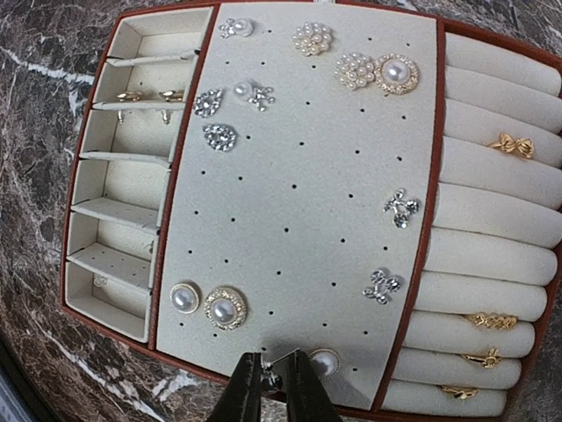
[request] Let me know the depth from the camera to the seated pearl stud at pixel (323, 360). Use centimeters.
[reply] 9.2 cm.
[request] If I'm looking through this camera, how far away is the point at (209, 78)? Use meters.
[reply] 0.105 m.
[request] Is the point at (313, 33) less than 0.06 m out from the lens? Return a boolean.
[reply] False
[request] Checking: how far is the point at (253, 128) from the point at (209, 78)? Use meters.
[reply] 0.028 m.
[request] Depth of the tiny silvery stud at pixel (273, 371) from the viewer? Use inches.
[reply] 3.1 in.
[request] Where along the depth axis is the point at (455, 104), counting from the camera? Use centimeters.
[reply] 8.7 cm.
